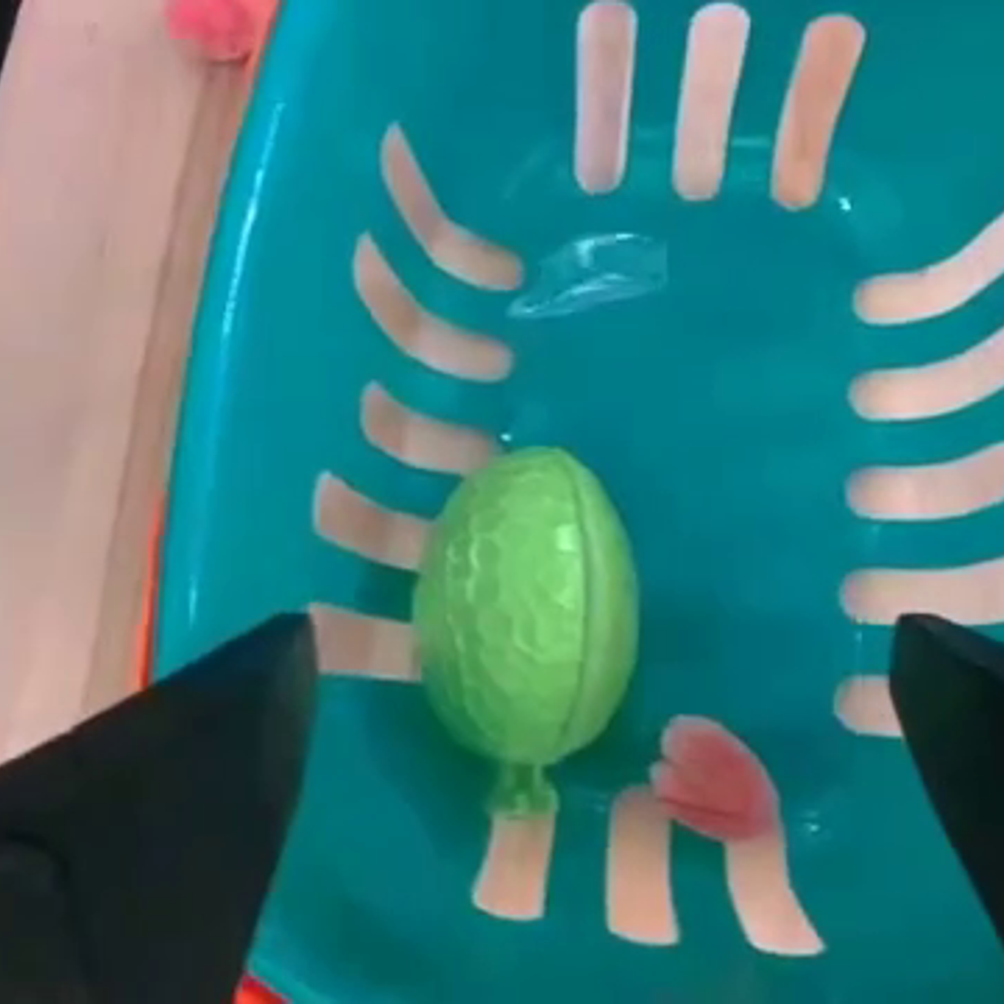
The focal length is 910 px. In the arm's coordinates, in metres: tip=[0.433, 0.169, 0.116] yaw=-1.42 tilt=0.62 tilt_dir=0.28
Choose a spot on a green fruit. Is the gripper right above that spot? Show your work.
Green fruit: pixel (528, 573)
Going straight down, the gripper lands at: (634, 690)
Gap right in the picture ≈ -0.020 m
Gap up in the picture ≈ 0.021 m
Picture right, in the arm's axes = (cos(yaw), sin(yaw)) = (cos(-1.42), sin(-1.42)) = (0.150, -0.989)
Picture up, in the arm's axes = (-sin(yaw), cos(yaw)) = (0.989, 0.150)
Move = gap right × picture right + gap up × picture up = -0.020 × (0.150, -0.989) + 0.021 × (0.989, 0.150) = (0.018, 0.023) m
Target = tip + move = (0.433, 0.169) + (0.018, 0.023) = (0.451, 0.192) m
Distance to move = √(0.018² + 0.023²) = 0.029 m
Lined up (within 0.02 m)? 0.029 ≥ 0.02, so no
